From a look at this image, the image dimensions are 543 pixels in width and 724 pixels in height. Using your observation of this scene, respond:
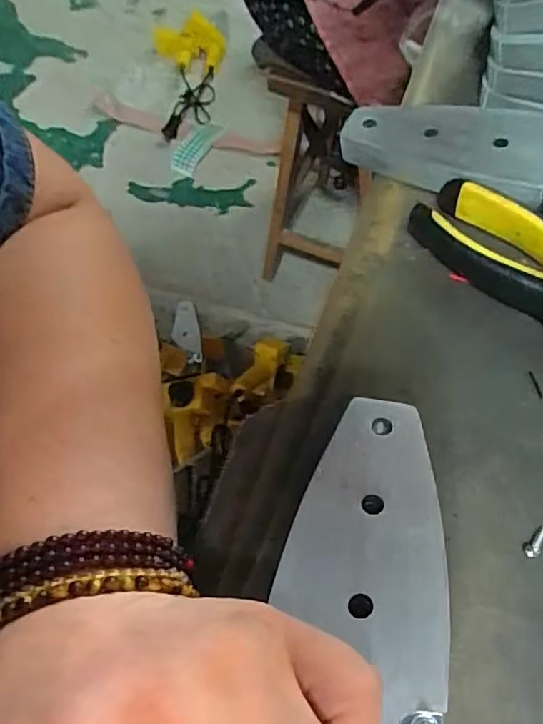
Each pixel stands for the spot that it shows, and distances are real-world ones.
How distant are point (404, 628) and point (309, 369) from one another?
129mm

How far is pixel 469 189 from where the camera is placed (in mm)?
288

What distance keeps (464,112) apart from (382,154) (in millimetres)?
54

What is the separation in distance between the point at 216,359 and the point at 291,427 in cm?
91.0

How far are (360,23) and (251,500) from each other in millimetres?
730

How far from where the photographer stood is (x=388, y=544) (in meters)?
0.181

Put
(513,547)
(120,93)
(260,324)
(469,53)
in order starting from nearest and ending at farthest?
(513,547), (469,53), (260,324), (120,93)

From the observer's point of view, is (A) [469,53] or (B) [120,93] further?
(B) [120,93]

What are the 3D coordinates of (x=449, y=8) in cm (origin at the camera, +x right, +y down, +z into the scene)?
(12.7, -23.1, 42.4)

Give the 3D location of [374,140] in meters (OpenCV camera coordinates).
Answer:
(0.060, -0.114, 0.328)

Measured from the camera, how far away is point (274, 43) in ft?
2.943

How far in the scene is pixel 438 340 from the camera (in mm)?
259

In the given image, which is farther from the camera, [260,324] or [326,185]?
[326,185]

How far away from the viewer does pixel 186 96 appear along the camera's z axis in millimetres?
1585

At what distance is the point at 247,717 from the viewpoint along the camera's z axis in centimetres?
11.5

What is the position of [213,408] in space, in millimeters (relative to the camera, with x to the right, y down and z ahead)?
(-91, 91, 1002)

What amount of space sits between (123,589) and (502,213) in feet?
0.795

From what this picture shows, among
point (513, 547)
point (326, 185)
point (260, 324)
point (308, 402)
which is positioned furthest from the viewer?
point (326, 185)

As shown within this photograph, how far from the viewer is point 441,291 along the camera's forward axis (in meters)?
0.277

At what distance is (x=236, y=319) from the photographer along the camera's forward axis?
1260 mm

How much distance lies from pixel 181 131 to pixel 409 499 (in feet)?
4.974

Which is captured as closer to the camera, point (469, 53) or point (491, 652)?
point (491, 652)

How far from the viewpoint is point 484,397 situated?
0.782 ft
